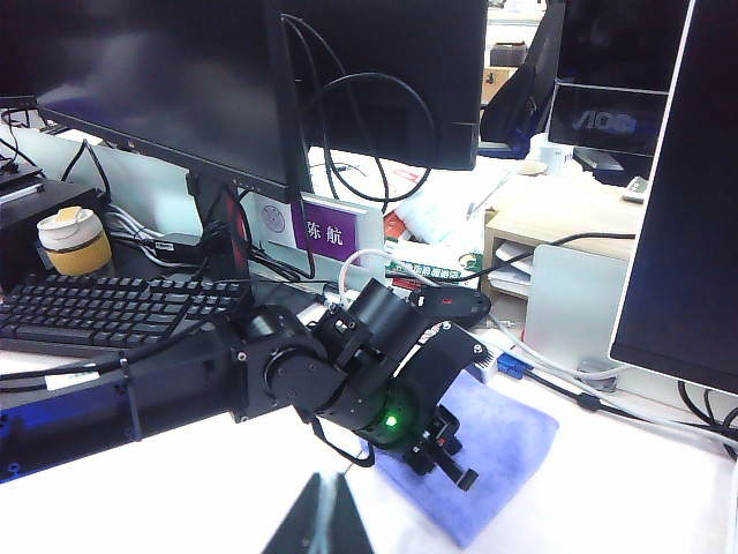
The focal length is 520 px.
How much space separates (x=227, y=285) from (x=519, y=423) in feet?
1.373

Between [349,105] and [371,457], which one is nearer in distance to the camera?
[371,457]

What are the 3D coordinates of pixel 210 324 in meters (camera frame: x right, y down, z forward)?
(-0.118, 0.035, 0.375)

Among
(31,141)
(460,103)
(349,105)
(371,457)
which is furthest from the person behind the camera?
(31,141)

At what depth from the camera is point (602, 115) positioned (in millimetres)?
640

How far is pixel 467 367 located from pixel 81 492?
39.7cm

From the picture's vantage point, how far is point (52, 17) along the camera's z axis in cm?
64.4

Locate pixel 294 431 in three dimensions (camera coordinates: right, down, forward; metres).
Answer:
(-0.088, 0.169, 0.571)

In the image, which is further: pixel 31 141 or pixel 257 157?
pixel 31 141

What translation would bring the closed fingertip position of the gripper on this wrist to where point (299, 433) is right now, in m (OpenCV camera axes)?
(-0.074, 0.134, 0.472)

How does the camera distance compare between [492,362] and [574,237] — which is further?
[574,237]

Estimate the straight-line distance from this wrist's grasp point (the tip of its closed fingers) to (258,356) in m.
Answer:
0.274

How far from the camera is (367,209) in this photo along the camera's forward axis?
665mm

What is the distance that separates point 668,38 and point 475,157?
0.246 m

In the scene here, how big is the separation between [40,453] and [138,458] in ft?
0.894

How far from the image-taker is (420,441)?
0.453 meters

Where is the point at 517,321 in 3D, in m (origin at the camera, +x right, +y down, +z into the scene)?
(0.189, 0.062, 0.700)

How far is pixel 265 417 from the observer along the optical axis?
589mm

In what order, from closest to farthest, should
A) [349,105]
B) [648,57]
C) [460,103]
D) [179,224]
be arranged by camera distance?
[648,57]
[460,103]
[349,105]
[179,224]

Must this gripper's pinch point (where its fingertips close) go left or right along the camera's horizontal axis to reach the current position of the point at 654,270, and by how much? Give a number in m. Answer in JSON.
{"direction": "right", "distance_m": 0.195}

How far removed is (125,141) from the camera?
2.145 feet

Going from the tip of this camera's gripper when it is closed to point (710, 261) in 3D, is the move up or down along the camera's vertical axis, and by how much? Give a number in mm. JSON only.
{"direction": "up", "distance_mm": 46}

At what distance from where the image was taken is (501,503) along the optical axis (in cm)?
48.6

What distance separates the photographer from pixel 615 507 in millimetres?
480

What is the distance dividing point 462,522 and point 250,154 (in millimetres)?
388

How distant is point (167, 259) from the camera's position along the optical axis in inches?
33.88

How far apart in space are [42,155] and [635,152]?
1.010 meters
